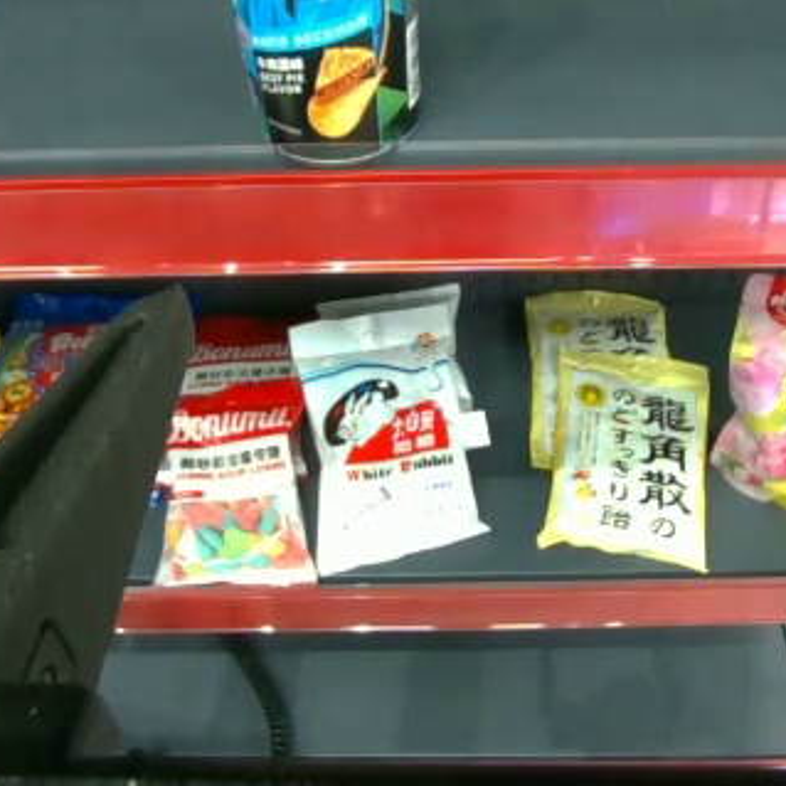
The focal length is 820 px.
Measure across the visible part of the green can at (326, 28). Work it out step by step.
Actual size ≈ 6.1 cm
Edge pixels: (240, 32), (418, 24)
Apparent size = √((418 − 240)² + (32 − 24)²) = 178 px
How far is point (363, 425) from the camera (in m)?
0.68
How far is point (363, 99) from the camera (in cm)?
29.0
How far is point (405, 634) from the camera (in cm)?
100.7
